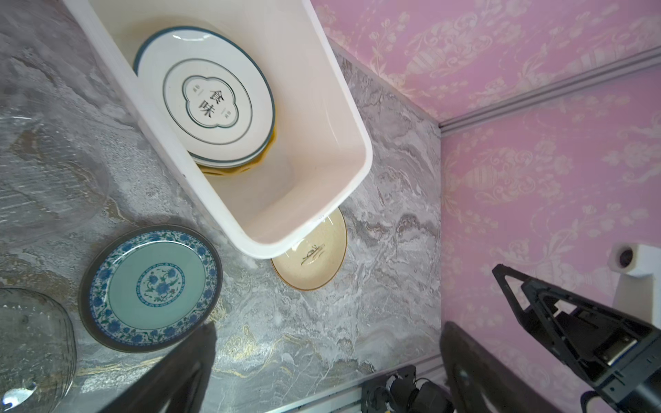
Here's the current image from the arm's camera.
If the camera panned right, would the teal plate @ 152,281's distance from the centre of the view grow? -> yes
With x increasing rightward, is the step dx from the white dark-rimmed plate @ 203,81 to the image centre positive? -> yes
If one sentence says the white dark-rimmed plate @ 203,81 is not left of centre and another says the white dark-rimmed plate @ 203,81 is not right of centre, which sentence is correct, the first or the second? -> the second
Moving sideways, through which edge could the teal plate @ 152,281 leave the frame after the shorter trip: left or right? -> left
